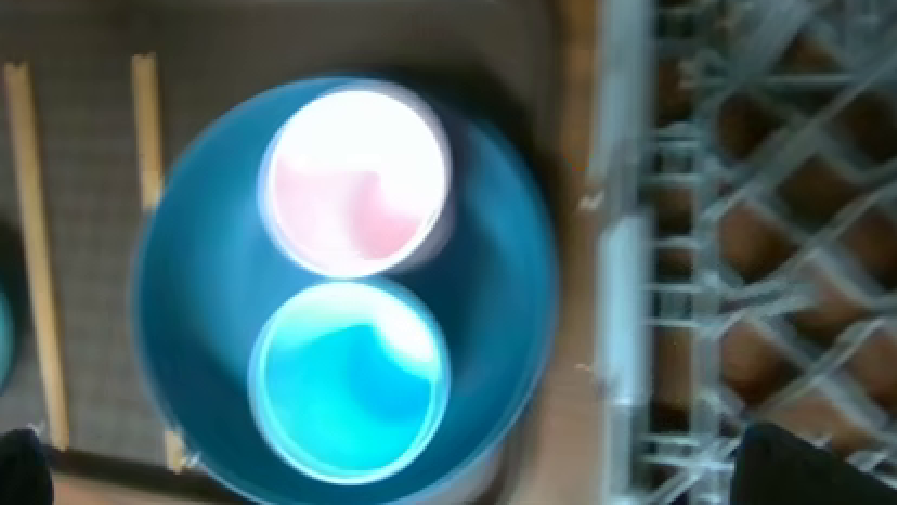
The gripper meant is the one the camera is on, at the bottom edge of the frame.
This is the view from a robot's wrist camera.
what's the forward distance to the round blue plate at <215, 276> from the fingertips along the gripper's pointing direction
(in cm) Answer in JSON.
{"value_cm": 25.6}
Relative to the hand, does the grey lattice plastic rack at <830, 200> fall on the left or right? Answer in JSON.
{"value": "right"}
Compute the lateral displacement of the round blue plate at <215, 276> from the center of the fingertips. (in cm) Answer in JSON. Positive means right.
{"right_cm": -8.6}
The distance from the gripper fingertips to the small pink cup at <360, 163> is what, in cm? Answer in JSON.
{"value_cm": 21.8}
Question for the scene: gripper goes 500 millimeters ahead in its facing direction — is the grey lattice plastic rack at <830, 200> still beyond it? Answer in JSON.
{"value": false}
